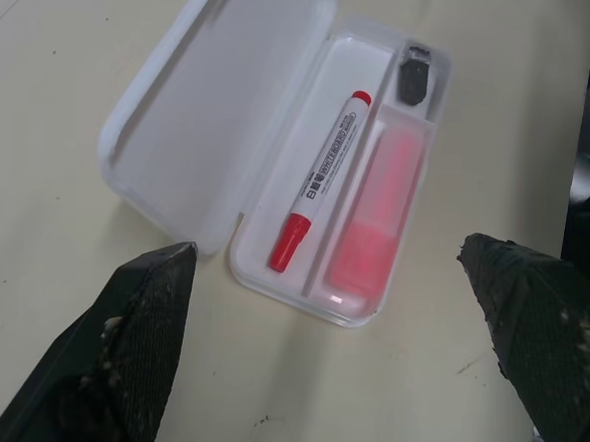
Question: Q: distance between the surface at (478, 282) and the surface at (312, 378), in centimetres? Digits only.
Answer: 14.5

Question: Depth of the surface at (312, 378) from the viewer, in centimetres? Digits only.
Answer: 21.6

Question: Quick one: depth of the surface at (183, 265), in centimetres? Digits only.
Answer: 9.4

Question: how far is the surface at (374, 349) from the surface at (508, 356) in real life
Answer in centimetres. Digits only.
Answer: 15.0

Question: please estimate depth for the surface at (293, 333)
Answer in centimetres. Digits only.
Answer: 22.2

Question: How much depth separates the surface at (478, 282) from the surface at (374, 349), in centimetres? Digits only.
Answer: 13.0

